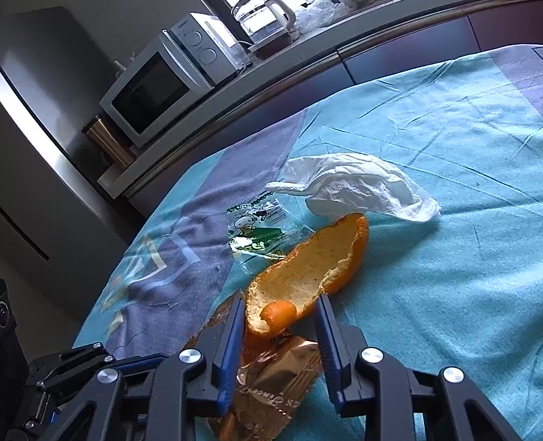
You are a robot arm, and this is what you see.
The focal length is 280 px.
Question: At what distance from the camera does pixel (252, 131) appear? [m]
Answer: Approximately 0.625 m

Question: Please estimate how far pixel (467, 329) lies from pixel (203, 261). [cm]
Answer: Approximately 21.2 cm

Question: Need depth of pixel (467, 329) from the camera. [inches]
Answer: Approximately 3.3 in

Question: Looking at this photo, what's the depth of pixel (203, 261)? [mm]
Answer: Approximately 242 mm

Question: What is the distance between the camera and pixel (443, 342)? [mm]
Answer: Approximately 88 mm

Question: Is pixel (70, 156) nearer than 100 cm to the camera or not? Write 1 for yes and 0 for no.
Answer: 1

